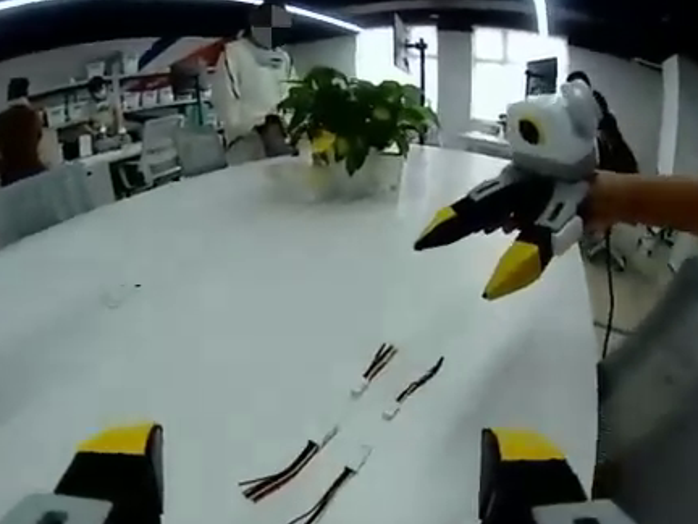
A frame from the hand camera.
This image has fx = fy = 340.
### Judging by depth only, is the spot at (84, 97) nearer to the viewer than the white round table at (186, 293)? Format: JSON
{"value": false}

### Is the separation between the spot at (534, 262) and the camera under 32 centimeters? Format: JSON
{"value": true}

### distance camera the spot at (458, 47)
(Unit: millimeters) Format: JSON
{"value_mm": 4372}

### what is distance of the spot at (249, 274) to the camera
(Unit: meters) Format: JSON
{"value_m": 0.48}

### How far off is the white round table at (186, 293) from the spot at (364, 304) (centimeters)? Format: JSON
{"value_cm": 24}

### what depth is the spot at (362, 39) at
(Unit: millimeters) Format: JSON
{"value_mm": 4916}

